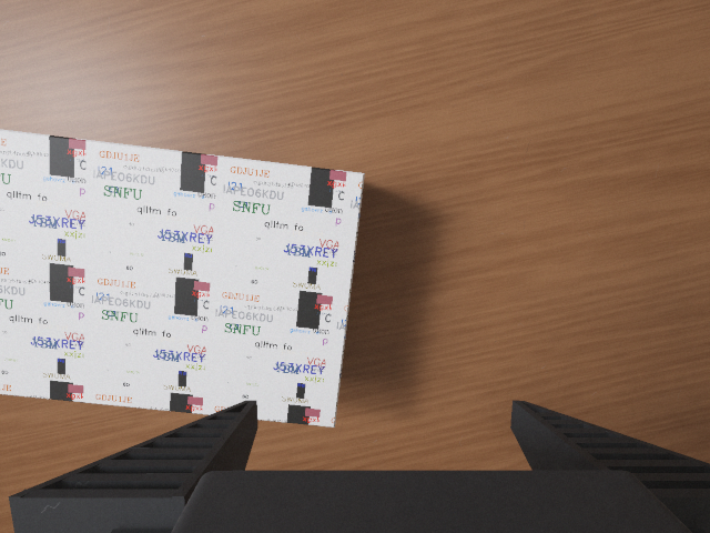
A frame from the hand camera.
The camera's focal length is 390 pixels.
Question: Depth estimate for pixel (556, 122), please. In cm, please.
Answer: 24.0 centimetres.

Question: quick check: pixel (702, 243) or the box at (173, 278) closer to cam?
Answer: The box at (173, 278).

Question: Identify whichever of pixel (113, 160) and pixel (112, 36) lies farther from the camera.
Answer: Pixel (112, 36).

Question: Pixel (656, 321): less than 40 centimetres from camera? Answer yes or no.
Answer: Yes.

